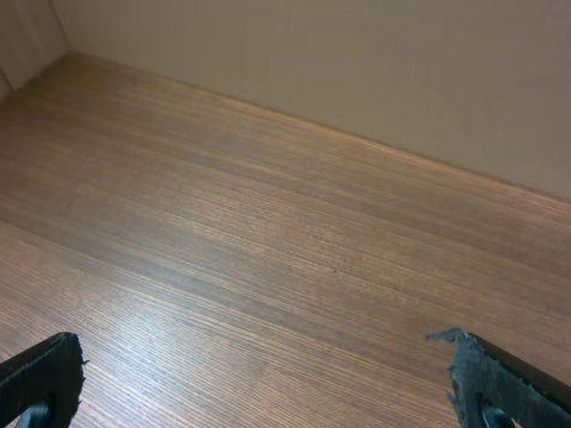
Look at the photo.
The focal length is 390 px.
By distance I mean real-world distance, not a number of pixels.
need distance pixel (x=466, y=189) to pixel (x=359, y=117)
14.2cm
Tell which is farther away: pixel (x=432, y=401) or pixel (x=466, y=189).
pixel (x=466, y=189)
Find the distance between pixel (x=133, y=408) and the camera.
29.1cm
Quick one: depth of pixel (x=201, y=270)?
36.4cm
If you measured from the camera, how much farther would pixel (x=96, y=61) be than pixel (x=387, y=359)?
25.2cm
At what distance from the camera does pixel (x=359, y=117) appear?
45.0cm
Using depth, how far is pixel (x=96, y=61) from pixel (x=387, y=359)?
56.6cm
